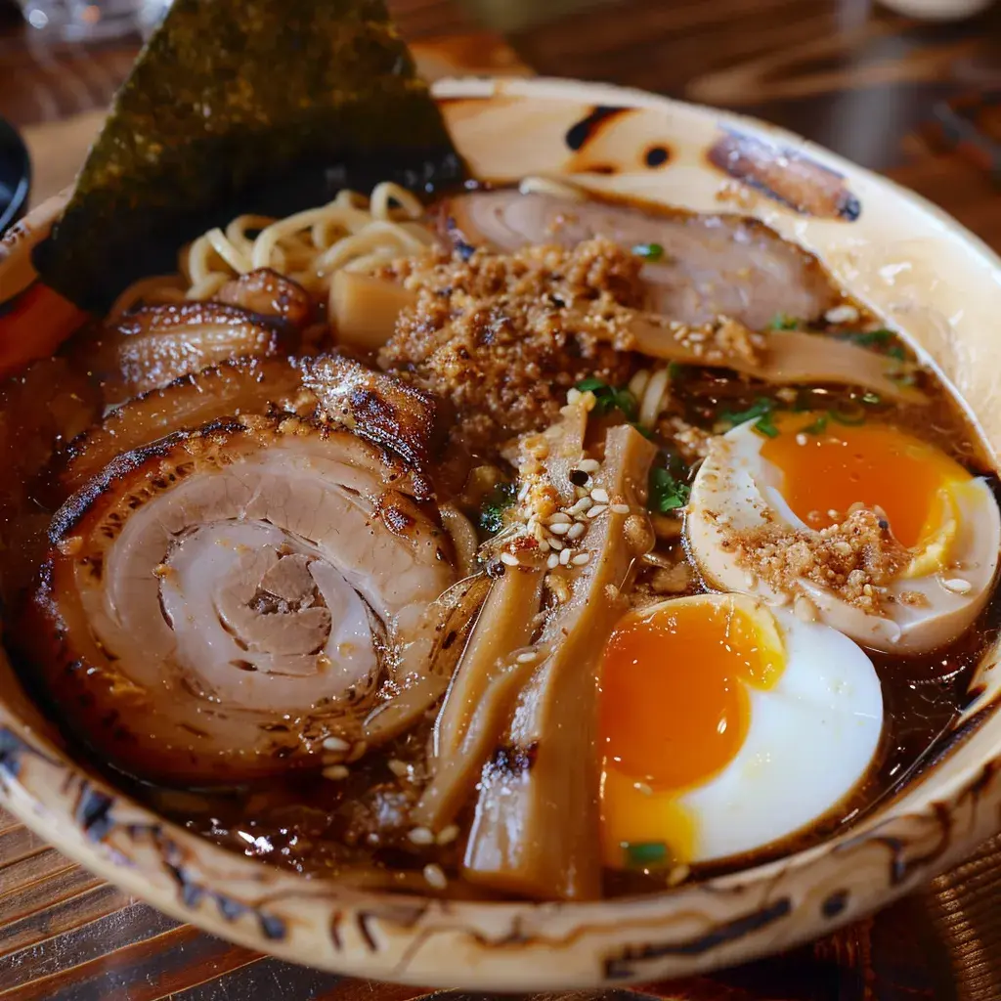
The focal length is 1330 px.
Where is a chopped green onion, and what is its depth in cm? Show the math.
Location: (610, 399)
Opposite edges: (578, 382), (637, 412)
Size in the image = sqrt((637 - 578)^2 + (412 - 382)^2) = 66 px
Physical size ≈ 1.4 cm
Depth = focal length * physical size / size in the image = 1330 * 1.4 / 66 = 28.2 cm
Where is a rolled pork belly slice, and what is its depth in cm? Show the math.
Location: (244, 600)
Opposite edges: (32, 640), (453, 565)
Size in the image = sqrt((453 - 32)^2 + (640 - 565)^2) = 428 px
Physical size ≈ 7.1 cm
Depth = focal length * physical size / size in the image = 1330 * 7.1 / 428 = 22.1 cm
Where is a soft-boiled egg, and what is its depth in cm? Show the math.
Location: (725, 728)
Opposite edges: (601, 803), (860, 651)
Size in the image = sqrt((860 - 601)^2 + (803 - 651)^2) = 300 px
Physical size ≈ 4.9 cm
Depth = focal length * physical size / size in the image = 1330 * 4.9 / 300 = 21.7 cm
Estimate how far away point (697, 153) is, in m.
0.318
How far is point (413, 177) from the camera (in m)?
0.331
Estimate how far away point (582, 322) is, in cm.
27.2
